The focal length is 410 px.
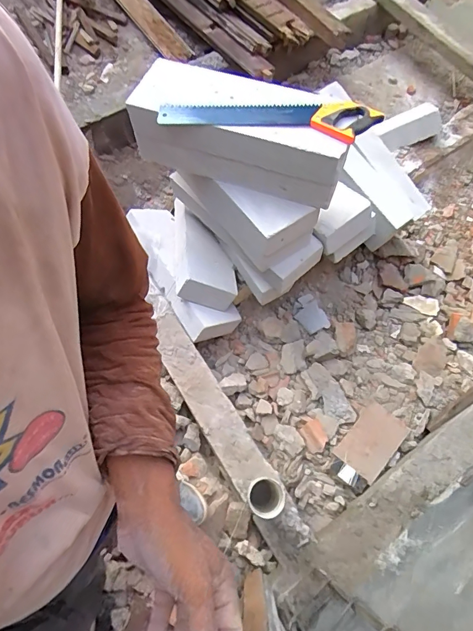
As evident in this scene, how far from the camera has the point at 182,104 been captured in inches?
44.56

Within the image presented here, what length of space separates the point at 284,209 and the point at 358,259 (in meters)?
0.745

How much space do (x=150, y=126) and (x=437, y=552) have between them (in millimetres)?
1297

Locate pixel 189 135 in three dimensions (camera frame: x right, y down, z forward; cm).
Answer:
(-12.8, -49.5, 111.7)

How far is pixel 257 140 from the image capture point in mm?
1056

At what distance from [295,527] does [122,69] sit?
258.4cm

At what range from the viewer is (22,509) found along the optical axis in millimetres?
312

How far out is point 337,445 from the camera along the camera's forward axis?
150.1cm

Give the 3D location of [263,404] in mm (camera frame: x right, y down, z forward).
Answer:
(107, 346, 1585)

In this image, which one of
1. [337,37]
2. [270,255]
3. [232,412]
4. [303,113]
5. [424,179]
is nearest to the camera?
[303,113]

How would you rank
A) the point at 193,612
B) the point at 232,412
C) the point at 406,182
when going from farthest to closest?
the point at 406,182 → the point at 232,412 → the point at 193,612

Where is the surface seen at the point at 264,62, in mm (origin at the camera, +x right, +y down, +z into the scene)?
(142, -1288, 2064)

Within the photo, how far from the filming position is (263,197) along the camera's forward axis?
1.202 m

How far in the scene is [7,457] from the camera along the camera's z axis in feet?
0.877

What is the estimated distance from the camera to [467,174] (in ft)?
6.504

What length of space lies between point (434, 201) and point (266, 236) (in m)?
1.166

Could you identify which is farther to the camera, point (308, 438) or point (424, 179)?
point (424, 179)

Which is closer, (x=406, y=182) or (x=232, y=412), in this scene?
(x=232, y=412)

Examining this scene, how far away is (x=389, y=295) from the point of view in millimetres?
1766

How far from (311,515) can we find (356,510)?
238 mm

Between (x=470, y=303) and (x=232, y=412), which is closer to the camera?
(x=232, y=412)

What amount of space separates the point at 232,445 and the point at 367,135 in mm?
1251

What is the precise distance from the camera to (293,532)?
122.4 cm
